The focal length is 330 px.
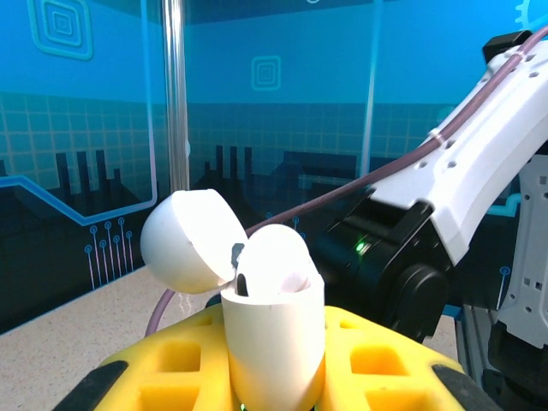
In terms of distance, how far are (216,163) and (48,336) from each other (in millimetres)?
520

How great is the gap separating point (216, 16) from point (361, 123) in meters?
0.440

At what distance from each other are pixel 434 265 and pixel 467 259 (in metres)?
0.566

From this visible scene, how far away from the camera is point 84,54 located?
0.666m

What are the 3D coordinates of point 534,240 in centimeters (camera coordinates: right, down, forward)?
(25.6, 3.4, 32.3)

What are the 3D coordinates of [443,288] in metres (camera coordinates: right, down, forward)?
(0.093, 0.046, 0.181)

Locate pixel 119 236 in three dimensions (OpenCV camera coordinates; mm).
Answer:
(-369, 76, 793)

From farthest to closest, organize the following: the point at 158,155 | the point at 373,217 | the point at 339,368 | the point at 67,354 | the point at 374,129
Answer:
the point at 158,155 → the point at 374,129 → the point at 67,354 → the point at 373,217 → the point at 339,368

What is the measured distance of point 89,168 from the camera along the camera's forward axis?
27.79 inches

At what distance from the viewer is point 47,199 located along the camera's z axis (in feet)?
2.080

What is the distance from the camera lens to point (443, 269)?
0.201 m

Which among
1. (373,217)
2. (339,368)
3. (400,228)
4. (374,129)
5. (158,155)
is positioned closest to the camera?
(339,368)

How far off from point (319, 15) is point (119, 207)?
62.1cm

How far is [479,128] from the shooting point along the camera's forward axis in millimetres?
218

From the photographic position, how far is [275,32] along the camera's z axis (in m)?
0.745

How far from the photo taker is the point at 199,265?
6.4cm

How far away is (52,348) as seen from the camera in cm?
53.2

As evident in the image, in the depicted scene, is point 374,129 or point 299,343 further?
point 374,129

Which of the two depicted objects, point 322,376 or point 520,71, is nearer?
point 322,376

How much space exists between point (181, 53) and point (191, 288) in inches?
35.62

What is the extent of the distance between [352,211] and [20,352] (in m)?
0.585

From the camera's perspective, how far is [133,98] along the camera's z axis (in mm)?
782

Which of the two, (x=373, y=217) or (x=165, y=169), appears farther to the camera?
(x=165, y=169)
